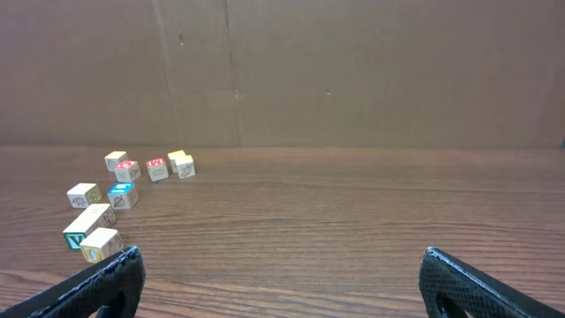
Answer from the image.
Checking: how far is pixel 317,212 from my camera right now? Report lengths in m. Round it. 0.42 meters
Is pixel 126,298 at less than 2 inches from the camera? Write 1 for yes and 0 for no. 0
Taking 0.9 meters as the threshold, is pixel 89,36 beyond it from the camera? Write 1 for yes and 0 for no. 0
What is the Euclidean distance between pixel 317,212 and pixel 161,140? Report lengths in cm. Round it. 43 centimeters
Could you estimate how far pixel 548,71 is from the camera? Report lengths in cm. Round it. 51 centimeters
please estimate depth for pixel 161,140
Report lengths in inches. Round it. 26 inches
